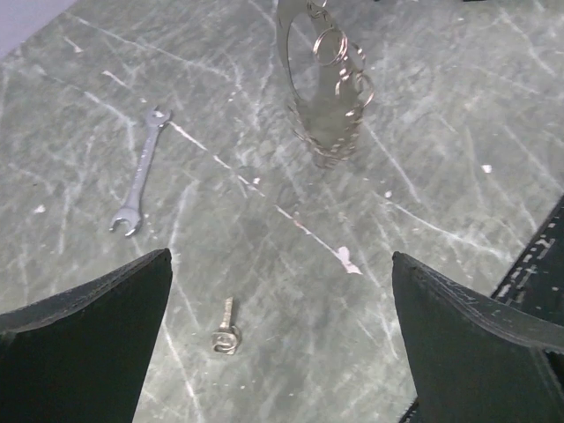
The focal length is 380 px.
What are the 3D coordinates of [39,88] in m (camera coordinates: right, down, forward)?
(-0.336, -0.170, 0.535)

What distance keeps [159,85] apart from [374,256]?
13.88 inches

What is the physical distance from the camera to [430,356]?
0.107m

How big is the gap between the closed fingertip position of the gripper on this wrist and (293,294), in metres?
0.226

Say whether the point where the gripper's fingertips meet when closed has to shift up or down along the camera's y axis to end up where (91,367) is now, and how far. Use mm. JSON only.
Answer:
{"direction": "down", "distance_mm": 19}

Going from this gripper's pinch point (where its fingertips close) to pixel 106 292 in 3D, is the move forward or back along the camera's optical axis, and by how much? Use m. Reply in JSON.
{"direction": "back", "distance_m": 0.049}

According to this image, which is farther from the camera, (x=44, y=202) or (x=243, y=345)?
(x=44, y=202)

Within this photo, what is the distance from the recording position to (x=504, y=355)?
0.221ft

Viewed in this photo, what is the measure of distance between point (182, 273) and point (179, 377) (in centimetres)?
9.9

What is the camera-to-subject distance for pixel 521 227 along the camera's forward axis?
14.05 inches

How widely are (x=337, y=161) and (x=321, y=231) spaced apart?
0.272ft

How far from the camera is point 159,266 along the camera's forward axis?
0.456ft

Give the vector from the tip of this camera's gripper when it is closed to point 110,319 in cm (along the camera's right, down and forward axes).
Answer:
(-4.5, 1.0, -4.8)

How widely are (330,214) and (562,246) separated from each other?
0.220 metres

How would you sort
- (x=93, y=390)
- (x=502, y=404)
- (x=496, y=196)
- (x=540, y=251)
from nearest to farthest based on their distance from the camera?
1. (x=502, y=404)
2. (x=93, y=390)
3. (x=540, y=251)
4. (x=496, y=196)

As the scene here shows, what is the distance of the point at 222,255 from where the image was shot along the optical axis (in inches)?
15.51

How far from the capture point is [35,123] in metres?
0.509

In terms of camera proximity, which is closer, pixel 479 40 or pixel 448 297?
pixel 448 297

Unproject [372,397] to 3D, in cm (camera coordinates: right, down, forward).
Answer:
(7.7, 16.0, 32.0)

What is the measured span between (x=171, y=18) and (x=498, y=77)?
44.6cm

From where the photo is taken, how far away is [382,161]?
40.8 centimetres

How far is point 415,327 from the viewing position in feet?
0.391

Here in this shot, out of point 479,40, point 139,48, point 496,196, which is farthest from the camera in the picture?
point 139,48

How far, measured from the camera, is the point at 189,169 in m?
0.442

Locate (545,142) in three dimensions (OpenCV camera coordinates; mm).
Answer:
(278, -73, 388)

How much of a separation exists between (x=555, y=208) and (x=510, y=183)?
0.154ft
